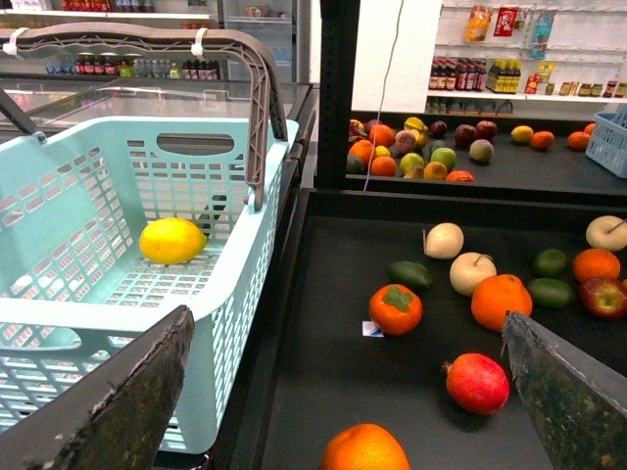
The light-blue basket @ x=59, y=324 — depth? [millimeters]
That's 186 millimeters.
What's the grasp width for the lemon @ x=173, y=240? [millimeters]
Roughly 62 millimeters.
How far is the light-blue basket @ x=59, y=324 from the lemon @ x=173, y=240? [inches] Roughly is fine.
It comes to 13 inches.
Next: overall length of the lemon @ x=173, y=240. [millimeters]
Around 87 millimeters, longest side.
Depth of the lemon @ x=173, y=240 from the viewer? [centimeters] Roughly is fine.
Somewhere near 51 centimeters.
